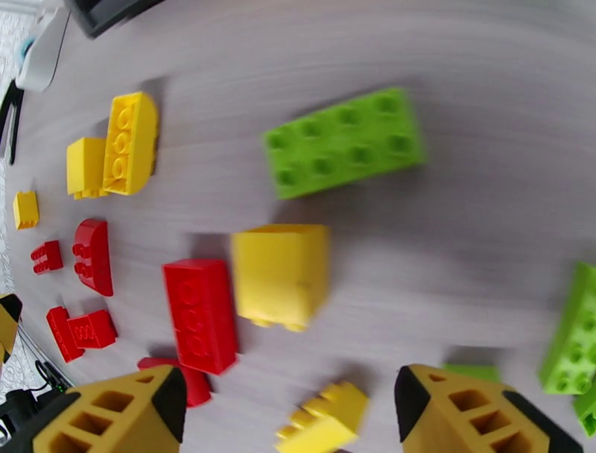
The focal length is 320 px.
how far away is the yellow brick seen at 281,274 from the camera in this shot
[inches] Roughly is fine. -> Estimated at 5 inches.
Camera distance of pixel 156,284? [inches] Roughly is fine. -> It's roughly 8 inches from the lens.
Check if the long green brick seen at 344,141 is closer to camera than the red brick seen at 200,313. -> Yes
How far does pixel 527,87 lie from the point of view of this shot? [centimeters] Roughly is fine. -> Roughly 10 centimeters.
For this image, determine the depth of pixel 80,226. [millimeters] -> I'd say 215 millimeters.
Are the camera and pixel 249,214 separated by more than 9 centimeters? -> Yes
